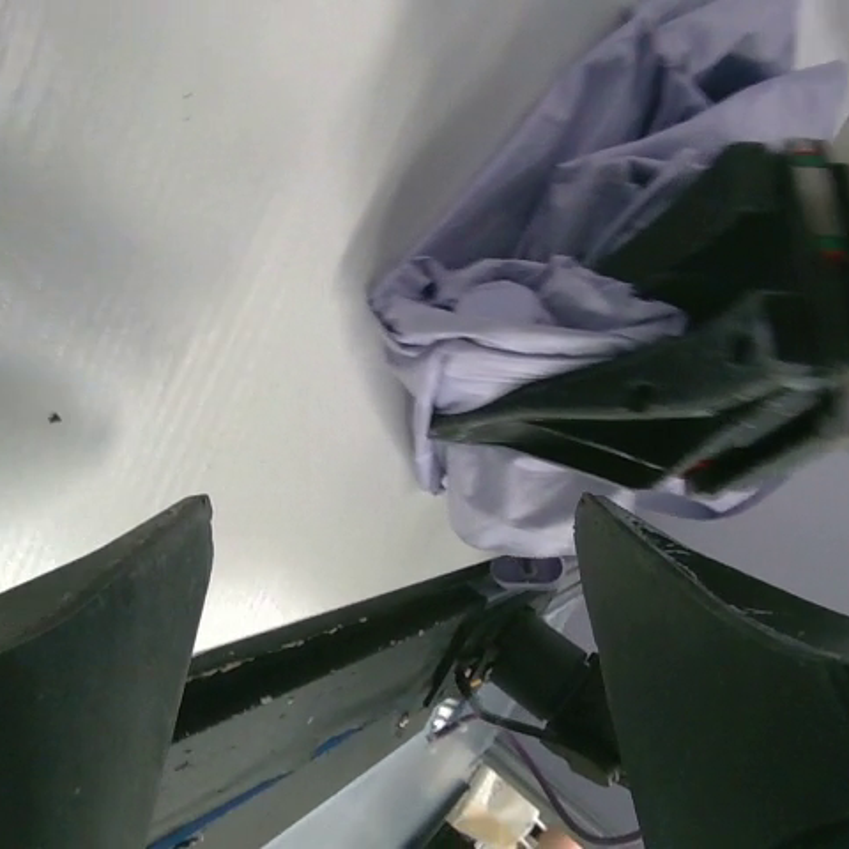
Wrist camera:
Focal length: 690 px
Give the distance from the end effector fingertips to the canopy seen at 536,335. Reply in plain English. Answer: Around 7.1 centimetres, I'd say.
